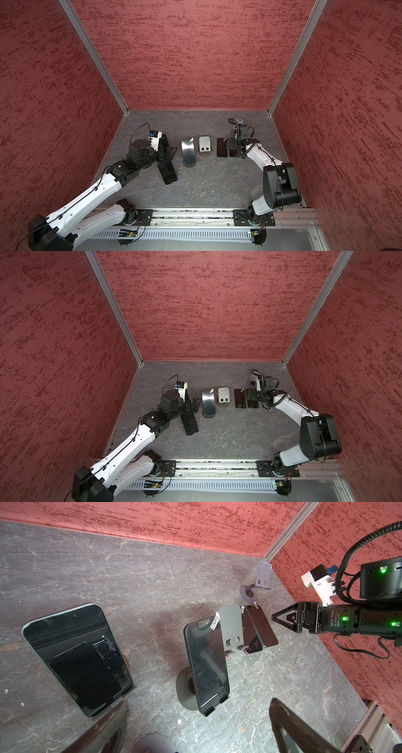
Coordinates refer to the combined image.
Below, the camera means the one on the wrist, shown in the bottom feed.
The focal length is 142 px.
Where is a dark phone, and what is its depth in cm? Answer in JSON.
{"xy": [76, 658], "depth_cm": 17.0}
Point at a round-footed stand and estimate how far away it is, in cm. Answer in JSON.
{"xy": [184, 692], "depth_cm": 29.1}
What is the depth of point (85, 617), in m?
0.166
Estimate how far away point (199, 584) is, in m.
0.464
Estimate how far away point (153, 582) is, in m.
0.397
